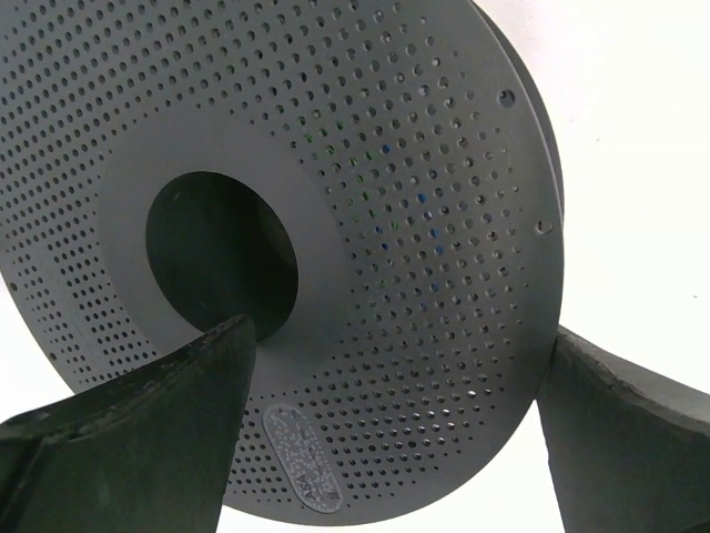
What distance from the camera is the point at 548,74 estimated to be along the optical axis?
0.503ft

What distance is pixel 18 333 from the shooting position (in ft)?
1.06

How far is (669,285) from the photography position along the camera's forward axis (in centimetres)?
15.9

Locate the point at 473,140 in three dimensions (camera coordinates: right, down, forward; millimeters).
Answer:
(27, -29, 108)

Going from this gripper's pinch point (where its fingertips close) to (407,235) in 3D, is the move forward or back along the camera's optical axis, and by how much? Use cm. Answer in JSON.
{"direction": "back", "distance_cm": 2.7}

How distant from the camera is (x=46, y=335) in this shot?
0.632ft

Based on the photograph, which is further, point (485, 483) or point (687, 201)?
point (485, 483)

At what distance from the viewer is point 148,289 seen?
0.542 feet

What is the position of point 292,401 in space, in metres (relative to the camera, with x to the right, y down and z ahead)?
(-0.020, 0.044, 0.157)

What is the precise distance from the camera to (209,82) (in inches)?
5.11

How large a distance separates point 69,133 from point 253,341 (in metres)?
0.09

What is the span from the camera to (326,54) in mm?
115

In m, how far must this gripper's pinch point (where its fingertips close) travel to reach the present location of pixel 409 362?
0.02

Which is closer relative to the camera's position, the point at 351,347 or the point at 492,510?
the point at 351,347

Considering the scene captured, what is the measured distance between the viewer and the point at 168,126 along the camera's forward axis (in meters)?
0.14

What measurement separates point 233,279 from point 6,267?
0.299 ft

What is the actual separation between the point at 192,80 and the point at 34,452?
0.332 feet

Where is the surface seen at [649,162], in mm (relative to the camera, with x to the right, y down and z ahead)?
(98, -34, 150)

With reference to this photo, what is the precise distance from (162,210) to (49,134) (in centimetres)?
4.2

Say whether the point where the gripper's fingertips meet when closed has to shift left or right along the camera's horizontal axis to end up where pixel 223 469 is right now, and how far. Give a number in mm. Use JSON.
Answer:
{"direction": "left", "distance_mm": 44}

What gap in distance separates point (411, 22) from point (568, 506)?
0.389 ft

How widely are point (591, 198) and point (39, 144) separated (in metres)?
0.18

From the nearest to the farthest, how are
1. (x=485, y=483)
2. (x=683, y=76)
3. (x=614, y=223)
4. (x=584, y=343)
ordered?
(x=584, y=343) < (x=683, y=76) < (x=614, y=223) < (x=485, y=483)

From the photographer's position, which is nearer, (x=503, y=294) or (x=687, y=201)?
(x=503, y=294)

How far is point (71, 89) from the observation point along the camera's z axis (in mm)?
147

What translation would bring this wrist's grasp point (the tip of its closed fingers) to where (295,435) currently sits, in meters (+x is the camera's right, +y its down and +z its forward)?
(-0.031, 0.039, 0.013)

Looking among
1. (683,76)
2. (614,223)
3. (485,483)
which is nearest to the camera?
(683,76)
